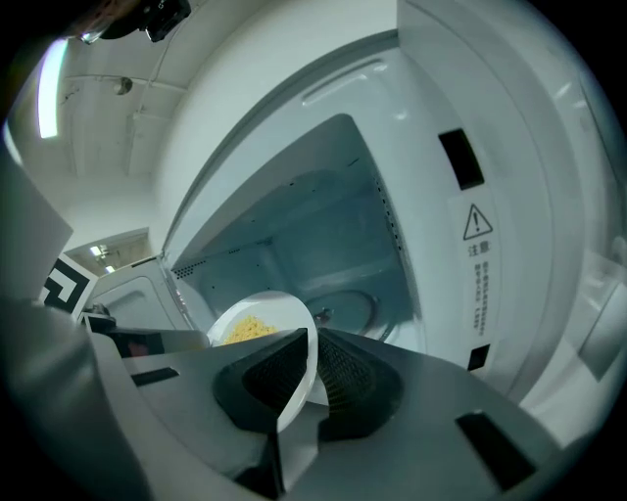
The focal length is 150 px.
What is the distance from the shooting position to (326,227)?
1.103ft

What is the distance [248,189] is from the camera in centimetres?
8.1

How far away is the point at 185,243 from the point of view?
0.122 m

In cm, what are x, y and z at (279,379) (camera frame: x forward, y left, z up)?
(7.0, 2.0, -7.4)

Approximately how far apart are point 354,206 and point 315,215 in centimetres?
8.8

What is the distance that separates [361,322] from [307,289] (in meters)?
0.221

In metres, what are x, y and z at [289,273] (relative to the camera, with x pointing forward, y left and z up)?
(0.412, 0.070, -0.057)

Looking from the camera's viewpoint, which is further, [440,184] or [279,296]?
[279,296]

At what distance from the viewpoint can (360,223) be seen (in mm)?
305

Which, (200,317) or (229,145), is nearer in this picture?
(229,145)

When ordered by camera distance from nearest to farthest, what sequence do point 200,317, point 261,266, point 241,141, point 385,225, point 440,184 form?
point 440,184
point 241,141
point 200,317
point 385,225
point 261,266

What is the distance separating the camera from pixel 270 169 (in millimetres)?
71

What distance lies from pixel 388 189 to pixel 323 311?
0.249 m

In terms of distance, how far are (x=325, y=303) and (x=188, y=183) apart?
0.919 ft

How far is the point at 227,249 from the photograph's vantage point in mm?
273

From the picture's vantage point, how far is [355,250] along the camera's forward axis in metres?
0.327

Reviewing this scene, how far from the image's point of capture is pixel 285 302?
5.70 inches
